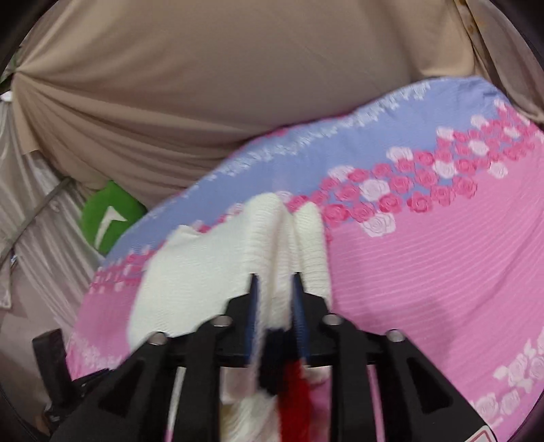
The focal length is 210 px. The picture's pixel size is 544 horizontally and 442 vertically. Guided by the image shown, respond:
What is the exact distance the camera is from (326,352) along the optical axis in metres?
0.066

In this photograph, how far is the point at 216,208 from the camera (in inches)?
15.21

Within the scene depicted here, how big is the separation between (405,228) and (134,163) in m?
0.758

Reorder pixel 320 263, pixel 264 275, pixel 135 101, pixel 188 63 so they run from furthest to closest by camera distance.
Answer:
pixel 135 101
pixel 188 63
pixel 320 263
pixel 264 275

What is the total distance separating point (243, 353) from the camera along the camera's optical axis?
67mm

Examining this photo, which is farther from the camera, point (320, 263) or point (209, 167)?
point (209, 167)

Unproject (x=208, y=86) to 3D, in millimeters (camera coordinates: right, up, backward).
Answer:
(-137, 305, -364)

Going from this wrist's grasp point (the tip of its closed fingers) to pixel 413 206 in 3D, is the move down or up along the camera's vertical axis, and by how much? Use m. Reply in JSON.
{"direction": "up", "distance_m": 0.060}

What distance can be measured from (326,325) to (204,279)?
14.2cm

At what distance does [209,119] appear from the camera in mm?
446

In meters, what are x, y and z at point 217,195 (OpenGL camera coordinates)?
(-0.109, 0.066, -0.407)

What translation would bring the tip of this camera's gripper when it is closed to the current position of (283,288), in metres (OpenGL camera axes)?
(0.007, -0.008, -0.024)

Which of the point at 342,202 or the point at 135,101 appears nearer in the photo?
the point at 342,202

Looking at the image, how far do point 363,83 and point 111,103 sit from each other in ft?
2.066

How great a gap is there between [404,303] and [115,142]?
0.800 metres

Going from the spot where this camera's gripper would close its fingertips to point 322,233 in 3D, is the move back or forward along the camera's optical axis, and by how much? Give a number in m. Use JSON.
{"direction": "forward", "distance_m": 0.074}

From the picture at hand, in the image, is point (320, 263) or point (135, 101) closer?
point (320, 263)

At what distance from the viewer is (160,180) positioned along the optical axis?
0.637 m

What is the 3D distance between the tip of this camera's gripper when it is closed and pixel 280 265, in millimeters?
39

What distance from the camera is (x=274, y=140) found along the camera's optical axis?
436mm

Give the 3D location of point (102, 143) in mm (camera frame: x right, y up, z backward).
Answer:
(-591, 296, -513)

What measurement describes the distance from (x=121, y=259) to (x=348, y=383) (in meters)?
0.664

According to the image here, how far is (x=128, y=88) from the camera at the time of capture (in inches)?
13.30

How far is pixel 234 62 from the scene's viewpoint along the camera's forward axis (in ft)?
1.047

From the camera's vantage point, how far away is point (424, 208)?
177 millimetres

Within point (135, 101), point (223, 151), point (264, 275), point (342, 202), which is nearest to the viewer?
point (264, 275)

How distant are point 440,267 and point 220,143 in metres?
0.553
